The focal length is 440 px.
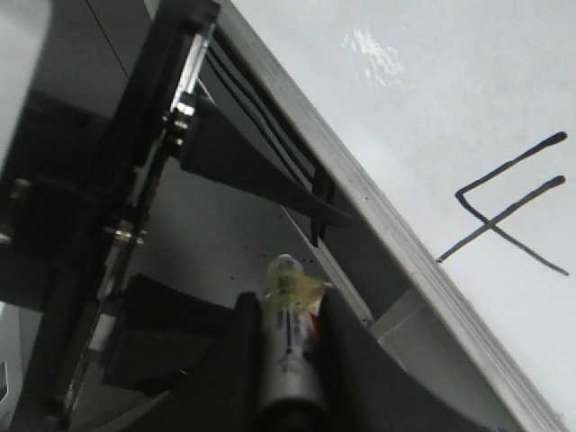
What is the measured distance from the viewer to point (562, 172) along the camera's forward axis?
216mm

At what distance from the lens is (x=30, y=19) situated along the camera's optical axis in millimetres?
108

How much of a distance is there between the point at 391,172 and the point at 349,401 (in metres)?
0.21

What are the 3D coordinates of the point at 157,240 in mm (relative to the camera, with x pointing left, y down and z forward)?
(376, 96, 1240)

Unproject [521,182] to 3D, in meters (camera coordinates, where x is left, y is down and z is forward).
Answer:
(-0.117, -0.012, 0.227)

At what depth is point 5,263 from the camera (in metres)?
0.12

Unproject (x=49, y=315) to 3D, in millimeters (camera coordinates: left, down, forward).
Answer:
(74, 33, 135)

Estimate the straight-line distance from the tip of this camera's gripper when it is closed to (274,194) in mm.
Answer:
49

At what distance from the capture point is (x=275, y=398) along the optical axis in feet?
0.27

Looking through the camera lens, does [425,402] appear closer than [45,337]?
Yes

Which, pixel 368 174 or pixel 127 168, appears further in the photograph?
pixel 368 174

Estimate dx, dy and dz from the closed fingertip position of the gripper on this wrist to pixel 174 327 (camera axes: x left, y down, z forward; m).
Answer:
(0.040, 0.008, 0.031)

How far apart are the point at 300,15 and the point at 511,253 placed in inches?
8.03

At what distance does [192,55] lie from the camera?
0.15 meters

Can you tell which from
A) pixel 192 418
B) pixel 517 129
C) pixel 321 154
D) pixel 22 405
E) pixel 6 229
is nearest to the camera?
pixel 192 418

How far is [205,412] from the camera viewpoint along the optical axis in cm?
6.5

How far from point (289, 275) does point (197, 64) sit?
0.259 ft

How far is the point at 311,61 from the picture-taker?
30.1 cm

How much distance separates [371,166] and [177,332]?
0.560 ft

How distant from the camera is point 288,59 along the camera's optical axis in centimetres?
31.4

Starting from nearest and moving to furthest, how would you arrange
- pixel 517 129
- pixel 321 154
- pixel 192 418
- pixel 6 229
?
pixel 192 418, pixel 6 229, pixel 517 129, pixel 321 154

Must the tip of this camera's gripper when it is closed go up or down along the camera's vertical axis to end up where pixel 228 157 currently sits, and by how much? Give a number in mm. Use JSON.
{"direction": "up", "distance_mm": 48}

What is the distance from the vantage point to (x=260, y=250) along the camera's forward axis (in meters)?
1.22

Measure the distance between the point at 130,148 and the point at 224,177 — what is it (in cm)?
3.0

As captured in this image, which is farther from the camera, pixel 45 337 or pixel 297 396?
pixel 45 337

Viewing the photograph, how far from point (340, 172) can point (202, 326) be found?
159 millimetres

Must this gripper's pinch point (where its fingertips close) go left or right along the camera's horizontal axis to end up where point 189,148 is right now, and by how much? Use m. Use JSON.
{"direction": "left", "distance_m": 0.032}
